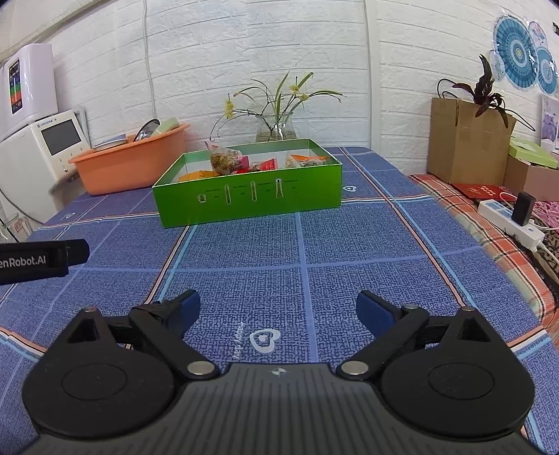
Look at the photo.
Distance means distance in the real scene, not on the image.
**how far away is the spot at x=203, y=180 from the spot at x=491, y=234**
Somewhere around 0.562 metres.

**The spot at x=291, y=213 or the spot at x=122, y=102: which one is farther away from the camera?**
The spot at x=122, y=102 is the more distant one.

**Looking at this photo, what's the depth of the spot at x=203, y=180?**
Looks like 0.346 metres.

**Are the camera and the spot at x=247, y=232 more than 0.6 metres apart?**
no

